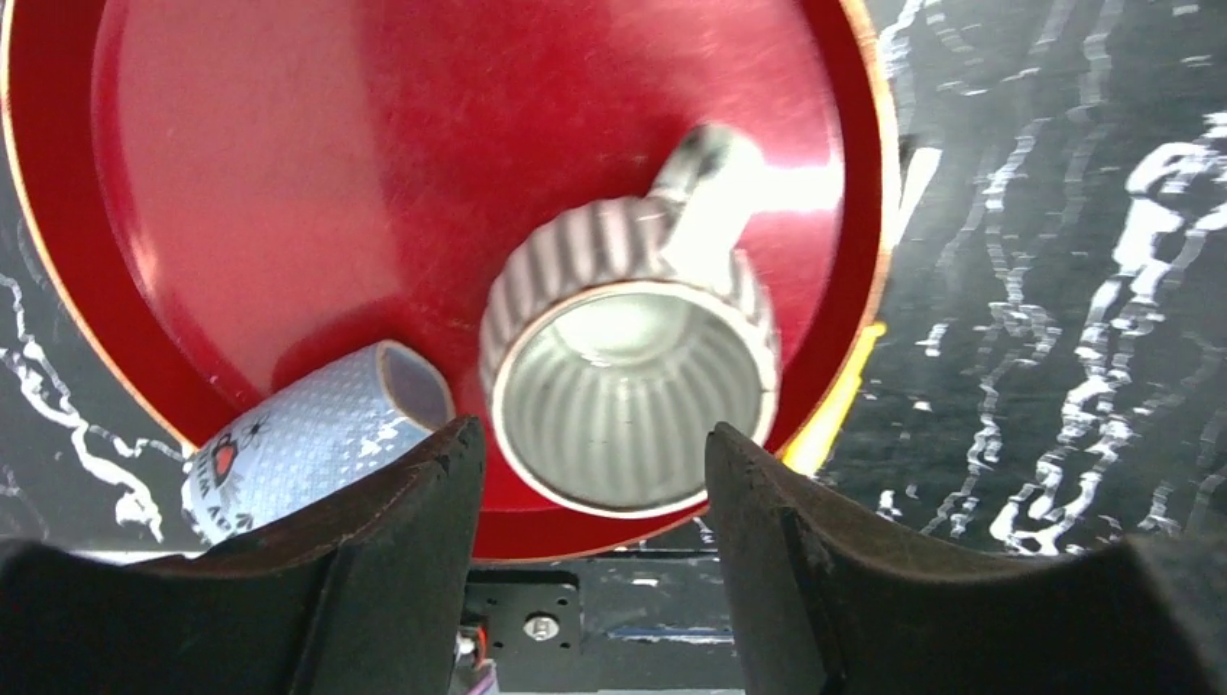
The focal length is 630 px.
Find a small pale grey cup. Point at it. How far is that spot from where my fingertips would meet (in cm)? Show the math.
Where the fingertips would meet: at (592, 428), depth ≈ 14.9 cm
Small pale grey cup: at (297, 452), depth ≈ 22.6 cm
Forward = object depth - fingertip depth = 22.6 - 14.9 = 7.7 cm
Right of the fingertips ≈ -10.9 cm
Down from the fingertips ≈ 1.8 cm
Distance = √(forward² + right² + down²) = √(7.7² + (-10.9)² + 1.8²) = 13.5 cm
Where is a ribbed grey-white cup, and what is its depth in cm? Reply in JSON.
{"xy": [630, 380], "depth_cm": 23.2}
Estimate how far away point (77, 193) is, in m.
0.23
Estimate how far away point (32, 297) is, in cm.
26.2
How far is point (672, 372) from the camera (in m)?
0.23
